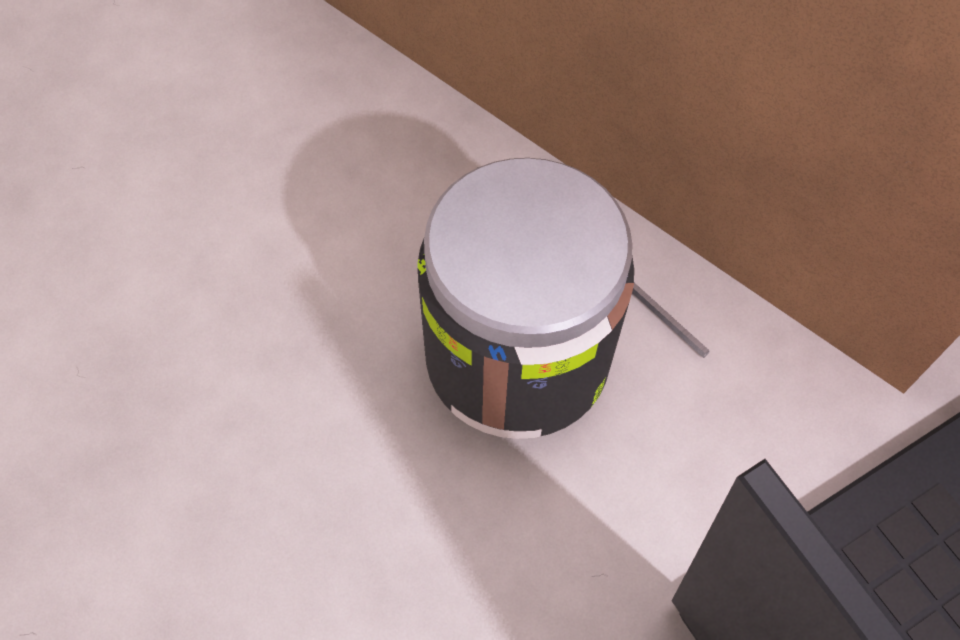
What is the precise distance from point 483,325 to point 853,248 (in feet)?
0.534

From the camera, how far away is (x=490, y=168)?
0.379 m

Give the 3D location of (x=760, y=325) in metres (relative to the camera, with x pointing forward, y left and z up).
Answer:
(0.462, -0.132, -0.003)

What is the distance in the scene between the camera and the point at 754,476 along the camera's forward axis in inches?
8.83

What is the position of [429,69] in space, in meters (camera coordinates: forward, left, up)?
(0.532, 0.027, 0.135)

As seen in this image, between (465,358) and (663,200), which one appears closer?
(465,358)

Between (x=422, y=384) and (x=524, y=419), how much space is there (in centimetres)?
6.0

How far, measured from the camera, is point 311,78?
0.531 meters

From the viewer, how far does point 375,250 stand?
480 millimetres

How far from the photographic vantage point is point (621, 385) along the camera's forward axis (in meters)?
0.447

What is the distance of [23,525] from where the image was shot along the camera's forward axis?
415 mm

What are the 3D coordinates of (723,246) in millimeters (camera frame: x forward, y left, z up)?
(462, -114, 34)

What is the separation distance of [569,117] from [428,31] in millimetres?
92

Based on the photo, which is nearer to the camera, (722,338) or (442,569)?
(442,569)

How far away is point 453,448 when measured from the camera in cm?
43.2

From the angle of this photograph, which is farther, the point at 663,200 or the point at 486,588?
the point at 663,200

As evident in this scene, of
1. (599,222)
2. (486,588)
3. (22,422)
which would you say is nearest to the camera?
(599,222)

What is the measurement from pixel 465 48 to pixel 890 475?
0.925ft

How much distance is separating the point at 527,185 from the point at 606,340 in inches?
2.61

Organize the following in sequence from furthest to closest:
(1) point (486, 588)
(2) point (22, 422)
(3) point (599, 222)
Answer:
(2) point (22, 422) → (1) point (486, 588) → (3) point (599, 222)

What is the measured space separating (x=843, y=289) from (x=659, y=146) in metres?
0.101

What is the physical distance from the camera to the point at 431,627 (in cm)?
39.6

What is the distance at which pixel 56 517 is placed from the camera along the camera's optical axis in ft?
1.367
